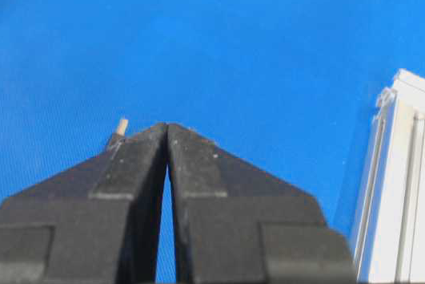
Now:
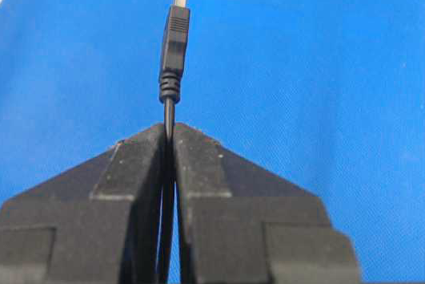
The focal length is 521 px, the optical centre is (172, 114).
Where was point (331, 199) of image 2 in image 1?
hidden
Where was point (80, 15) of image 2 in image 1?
[50, 7]
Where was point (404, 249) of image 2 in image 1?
hidden
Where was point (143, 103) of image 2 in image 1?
[87, 97]
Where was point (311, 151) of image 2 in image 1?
hidden
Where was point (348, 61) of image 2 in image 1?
[282, 111]
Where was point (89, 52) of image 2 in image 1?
[49, 40]
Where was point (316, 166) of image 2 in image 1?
hidden
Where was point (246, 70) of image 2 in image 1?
[190, 94]
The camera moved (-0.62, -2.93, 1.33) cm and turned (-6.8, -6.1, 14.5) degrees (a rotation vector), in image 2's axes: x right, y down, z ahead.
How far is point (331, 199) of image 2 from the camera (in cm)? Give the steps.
Match in image 1: hidden, so can't triangulate
Depth ≈ 24.5 cm
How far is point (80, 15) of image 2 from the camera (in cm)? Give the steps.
Match in image 1: (50, 7)
Lens distortion: small
Without the rotation = (50, 7) rotated by (6.8, 6.1, -14.5) degrees = (74, -28)
Parallax in y = -28 - 15 = -43 px
Pixels from centre = -28 - 114 = -142 px
Depth = (focal length · move down - pixels from centre · move ahead) / parallax = (521 · (-2.93) - (-142) · 1.33) / (-43) = (-1526.53 - (-188.86)) / (-43) = -1337.67 / (-43) = 31.1 cm
